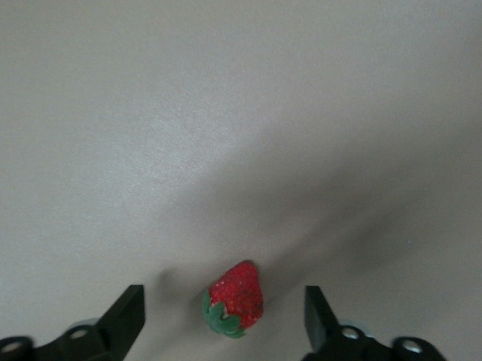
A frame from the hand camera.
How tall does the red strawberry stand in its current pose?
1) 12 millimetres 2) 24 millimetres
2
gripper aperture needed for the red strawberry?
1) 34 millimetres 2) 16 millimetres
1
